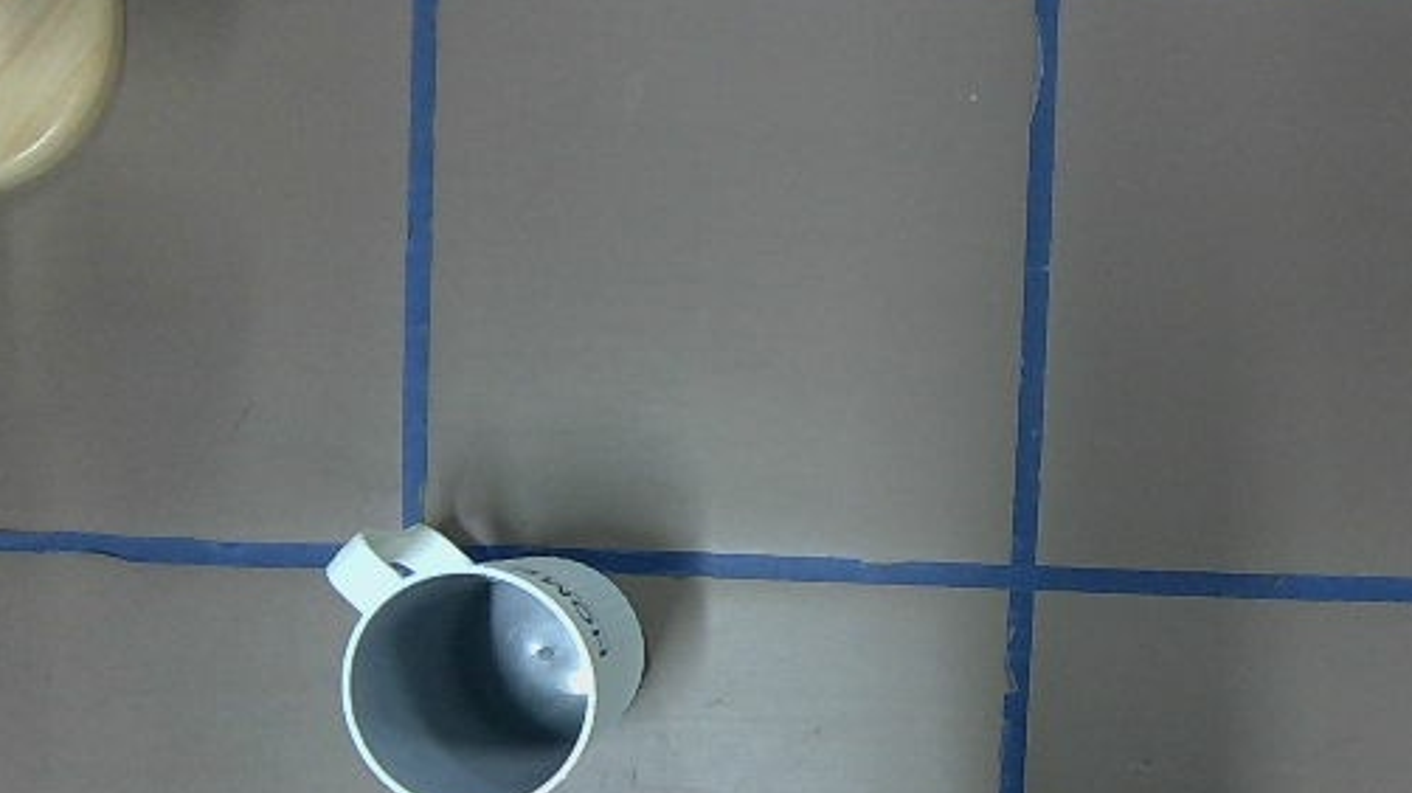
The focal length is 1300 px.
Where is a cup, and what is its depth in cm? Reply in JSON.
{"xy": [482, 667], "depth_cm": 52.6}
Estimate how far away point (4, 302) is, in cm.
51.7
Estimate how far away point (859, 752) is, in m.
0.527
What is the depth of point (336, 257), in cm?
51.6
